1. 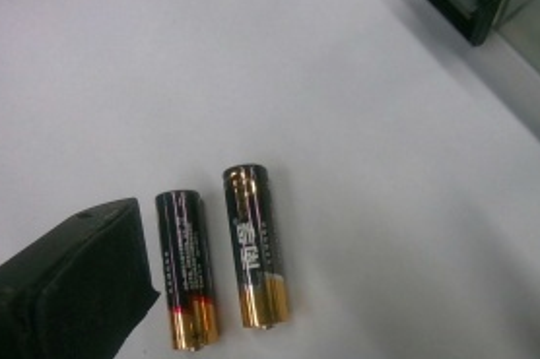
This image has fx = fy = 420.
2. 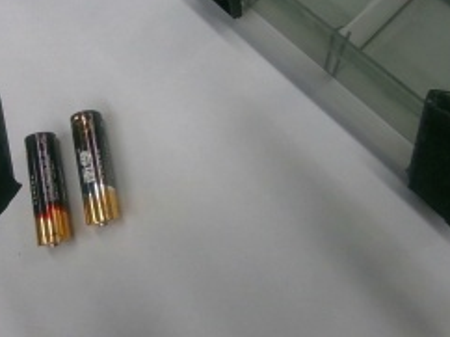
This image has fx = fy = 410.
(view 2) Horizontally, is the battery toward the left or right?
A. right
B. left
B. left
